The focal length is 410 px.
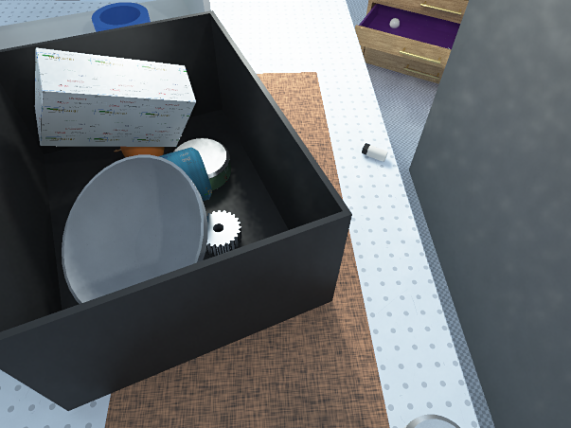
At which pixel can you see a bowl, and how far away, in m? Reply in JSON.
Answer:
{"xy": [133, 227], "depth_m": 0.482}

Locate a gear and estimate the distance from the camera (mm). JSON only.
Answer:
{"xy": [223, 233], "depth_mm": 523}

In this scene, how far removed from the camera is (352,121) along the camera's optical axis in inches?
27.70

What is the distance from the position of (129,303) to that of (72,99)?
0.258 meters

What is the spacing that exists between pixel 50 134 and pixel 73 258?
156mm

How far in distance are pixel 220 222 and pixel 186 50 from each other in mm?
270

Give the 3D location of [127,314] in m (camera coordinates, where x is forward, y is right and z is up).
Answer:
(0.333, -0.126, -0.081)

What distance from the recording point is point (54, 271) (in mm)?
502

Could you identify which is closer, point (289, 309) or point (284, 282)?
point (284, 282)

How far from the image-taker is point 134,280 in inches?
18.18

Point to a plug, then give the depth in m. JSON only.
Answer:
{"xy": [374, 152], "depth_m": 0.636}

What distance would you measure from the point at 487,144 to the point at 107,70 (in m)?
0.829

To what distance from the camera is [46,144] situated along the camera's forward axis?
0.502 m

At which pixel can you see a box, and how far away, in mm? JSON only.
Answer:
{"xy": [109, 100], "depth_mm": 471}

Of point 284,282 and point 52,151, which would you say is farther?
point 52,151

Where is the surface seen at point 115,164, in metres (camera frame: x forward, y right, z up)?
(0.444, -0.182, 0.053)

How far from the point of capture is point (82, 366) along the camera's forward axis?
1.200ft

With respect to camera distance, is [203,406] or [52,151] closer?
[203,406]

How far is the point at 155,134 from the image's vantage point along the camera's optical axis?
55.4 cm

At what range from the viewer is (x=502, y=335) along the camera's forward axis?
36.55 inches

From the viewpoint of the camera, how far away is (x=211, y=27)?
0.598 meters
